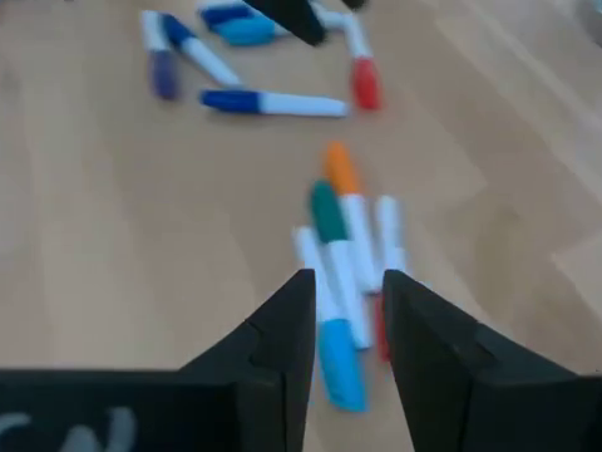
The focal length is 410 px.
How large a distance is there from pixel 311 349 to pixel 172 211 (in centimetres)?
15.8

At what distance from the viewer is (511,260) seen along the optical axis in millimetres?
205

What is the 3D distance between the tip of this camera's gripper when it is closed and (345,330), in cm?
7.6

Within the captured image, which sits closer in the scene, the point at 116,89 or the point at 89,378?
the point at 89,378

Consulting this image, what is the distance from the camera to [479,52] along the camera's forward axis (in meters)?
0.28

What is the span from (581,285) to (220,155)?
205 millimetres

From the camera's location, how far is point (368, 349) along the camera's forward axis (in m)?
0.18

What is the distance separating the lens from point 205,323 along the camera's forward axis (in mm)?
193

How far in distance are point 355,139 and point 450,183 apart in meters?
0.06

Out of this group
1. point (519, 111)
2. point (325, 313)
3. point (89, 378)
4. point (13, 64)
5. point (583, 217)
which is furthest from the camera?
point (13, 64)

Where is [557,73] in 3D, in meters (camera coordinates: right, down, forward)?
(0.174, -0.103, 0.269)

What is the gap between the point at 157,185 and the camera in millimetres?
232

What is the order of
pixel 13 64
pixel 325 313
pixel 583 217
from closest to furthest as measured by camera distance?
pixel 325 313
pixel 583 217
pixel 13 64

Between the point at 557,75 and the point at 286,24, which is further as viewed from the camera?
the point at 557,75

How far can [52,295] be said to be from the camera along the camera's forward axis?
0.20 m

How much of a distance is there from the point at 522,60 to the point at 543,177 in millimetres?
99

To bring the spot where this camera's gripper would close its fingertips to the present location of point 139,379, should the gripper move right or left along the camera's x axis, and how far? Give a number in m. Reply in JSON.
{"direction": "left", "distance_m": 0.027}

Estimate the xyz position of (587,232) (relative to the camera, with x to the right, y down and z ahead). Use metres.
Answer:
(0.153, 0.004, 0.211)

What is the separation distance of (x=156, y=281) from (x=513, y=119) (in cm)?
23.0

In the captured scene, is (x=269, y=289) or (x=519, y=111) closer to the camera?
(x=269, y=289)

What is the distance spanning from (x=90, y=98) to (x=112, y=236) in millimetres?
107

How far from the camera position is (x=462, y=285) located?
0.20 metres

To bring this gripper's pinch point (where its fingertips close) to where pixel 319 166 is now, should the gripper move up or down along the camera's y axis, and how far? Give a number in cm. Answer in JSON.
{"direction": "up", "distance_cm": 5.3}

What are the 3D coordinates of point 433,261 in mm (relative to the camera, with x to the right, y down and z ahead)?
(67, 18, 205)

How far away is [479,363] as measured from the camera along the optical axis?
0.06 meters

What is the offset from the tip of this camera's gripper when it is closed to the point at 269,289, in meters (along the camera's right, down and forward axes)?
(-0.029, 0.013, 0.092)

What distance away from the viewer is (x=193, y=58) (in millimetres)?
275
